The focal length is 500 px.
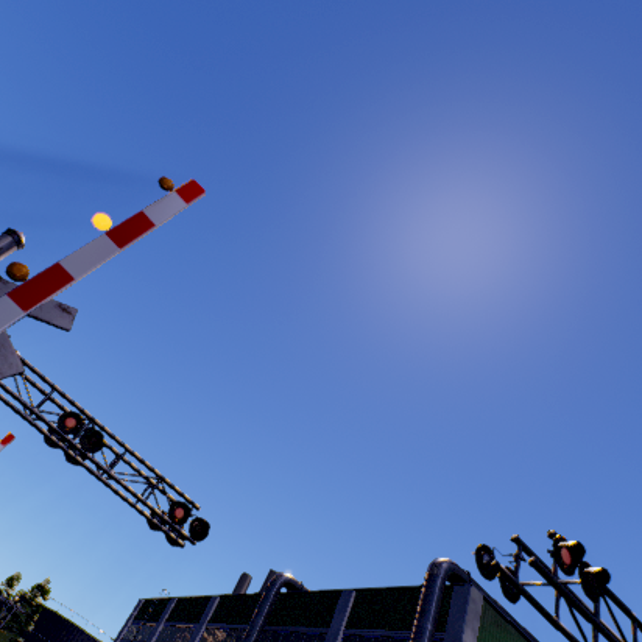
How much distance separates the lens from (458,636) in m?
21.9

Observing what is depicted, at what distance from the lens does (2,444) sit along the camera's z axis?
547 inches

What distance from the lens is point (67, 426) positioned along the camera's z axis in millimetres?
13131

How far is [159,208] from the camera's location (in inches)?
228

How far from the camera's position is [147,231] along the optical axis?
5517 mm

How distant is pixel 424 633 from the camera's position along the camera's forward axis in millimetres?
21763

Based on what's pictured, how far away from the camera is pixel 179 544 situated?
586 inches

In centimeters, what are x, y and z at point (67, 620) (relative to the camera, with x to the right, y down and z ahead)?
(-3293, 3895, 5911)

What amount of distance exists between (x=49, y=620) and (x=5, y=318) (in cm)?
7431

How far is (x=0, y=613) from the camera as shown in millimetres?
68772

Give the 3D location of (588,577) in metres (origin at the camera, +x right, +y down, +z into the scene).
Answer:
(4.87, 4.78, 9.46)

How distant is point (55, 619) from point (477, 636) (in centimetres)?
6011

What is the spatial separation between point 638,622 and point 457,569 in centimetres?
1527

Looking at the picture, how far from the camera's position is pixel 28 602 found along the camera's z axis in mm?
56367

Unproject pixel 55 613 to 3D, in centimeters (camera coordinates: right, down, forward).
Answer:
(-3474, 3816, 5935)
